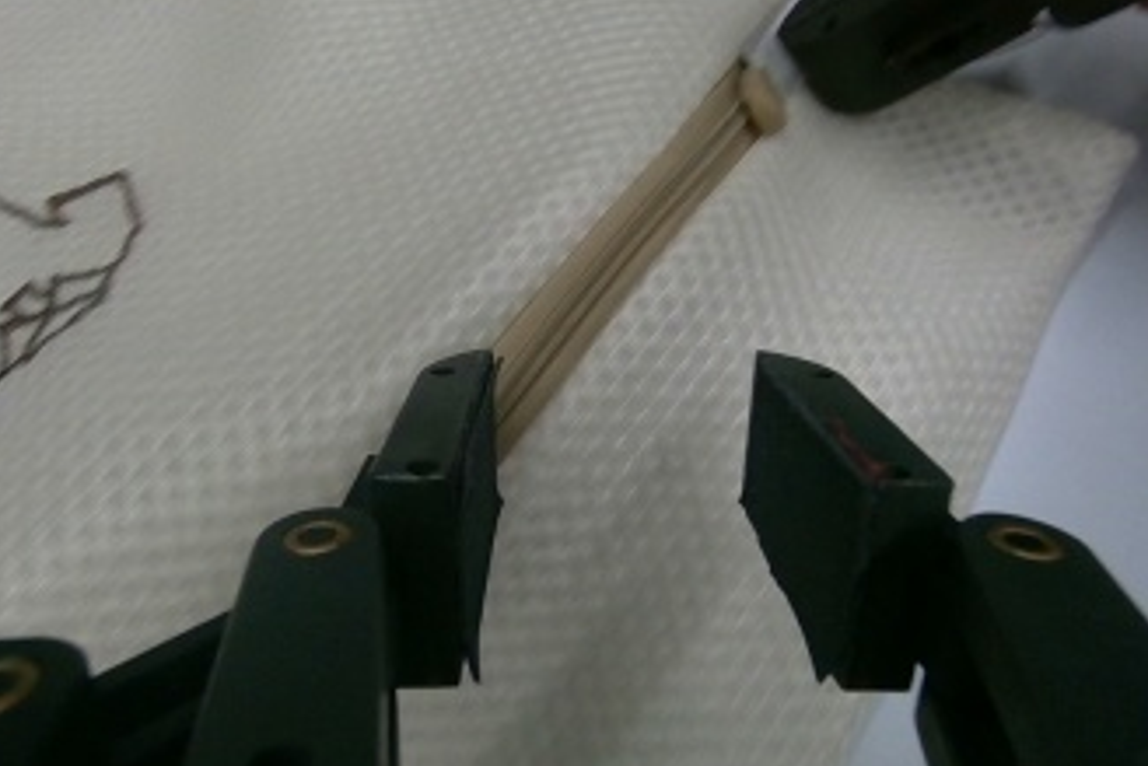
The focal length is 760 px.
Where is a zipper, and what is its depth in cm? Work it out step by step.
Pixel: (631, 250)
Endpoints: (592, 224), (646, 269)
Span in the image = sqrt((646 - 592)**2 + (269 - 224)**2) = 70 px
True span ~ 1.3 cm
Depth = focal length * true span / span in the image = 760 * 1.3 / 70 = 14.1 cm
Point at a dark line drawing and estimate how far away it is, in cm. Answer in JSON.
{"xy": [1, 274], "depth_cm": 14.7}
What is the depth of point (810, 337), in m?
0.129
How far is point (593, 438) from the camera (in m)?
0.110
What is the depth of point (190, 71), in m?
0.167
